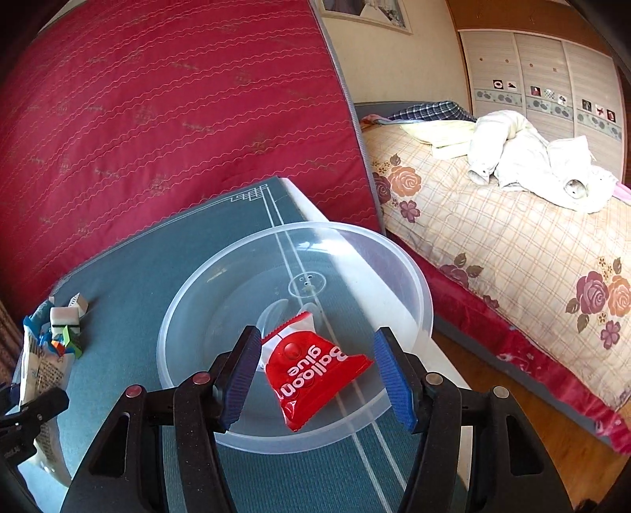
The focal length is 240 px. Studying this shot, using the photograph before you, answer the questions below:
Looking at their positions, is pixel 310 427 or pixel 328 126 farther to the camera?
pixel 328 126

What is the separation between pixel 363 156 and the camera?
713mm

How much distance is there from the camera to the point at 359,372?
0.139 metres

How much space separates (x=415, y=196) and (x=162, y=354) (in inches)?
33.74

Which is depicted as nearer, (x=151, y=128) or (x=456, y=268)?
(x=151, y=128)

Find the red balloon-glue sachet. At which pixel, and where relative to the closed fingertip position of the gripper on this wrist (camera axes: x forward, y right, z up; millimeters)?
[311,375], offset (9, -4, -29)

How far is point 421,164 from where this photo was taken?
788 millimetres

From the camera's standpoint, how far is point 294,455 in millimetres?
120

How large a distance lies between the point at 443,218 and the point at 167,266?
2.625 ft

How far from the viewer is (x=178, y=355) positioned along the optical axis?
0.559 ft

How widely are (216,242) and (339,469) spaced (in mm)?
340

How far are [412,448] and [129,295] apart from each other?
0.398 meters

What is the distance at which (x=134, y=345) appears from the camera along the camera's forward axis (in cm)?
21.4

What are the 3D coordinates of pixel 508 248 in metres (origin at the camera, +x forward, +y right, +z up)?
(0.566, 0.584, 0.060)

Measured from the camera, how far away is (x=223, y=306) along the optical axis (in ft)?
0.774

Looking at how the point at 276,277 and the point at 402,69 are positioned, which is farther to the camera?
the point at 402,69

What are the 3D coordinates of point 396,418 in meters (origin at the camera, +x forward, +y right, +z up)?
(0.129, 0.051, -0.096)

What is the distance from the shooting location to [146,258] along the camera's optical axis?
0.375m
